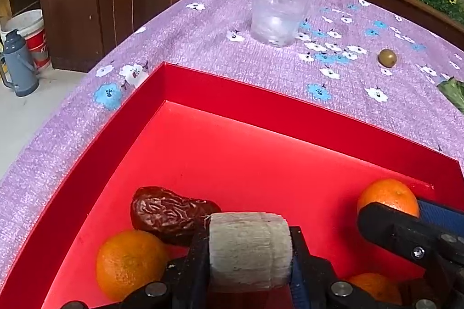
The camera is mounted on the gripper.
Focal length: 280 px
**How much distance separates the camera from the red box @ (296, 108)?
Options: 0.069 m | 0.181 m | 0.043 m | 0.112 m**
0.181 m

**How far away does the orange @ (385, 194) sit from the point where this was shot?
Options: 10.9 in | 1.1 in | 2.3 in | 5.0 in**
5.0 in

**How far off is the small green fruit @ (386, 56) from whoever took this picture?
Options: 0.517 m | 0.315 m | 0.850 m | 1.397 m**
0.315 m

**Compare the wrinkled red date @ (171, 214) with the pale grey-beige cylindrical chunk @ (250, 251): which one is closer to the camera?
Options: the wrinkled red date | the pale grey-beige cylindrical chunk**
the pale grey-beige cylindrical chunk

